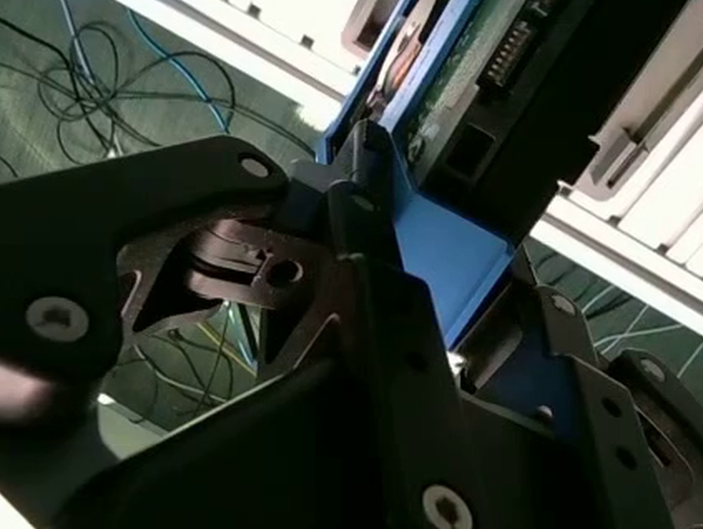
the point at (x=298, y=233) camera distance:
4 inches
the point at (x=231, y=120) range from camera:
54 inches
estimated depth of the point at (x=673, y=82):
15 inches
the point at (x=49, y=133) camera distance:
58 inches
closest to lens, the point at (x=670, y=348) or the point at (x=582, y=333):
The point at (x=582, y=333)
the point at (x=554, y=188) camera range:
5 inches
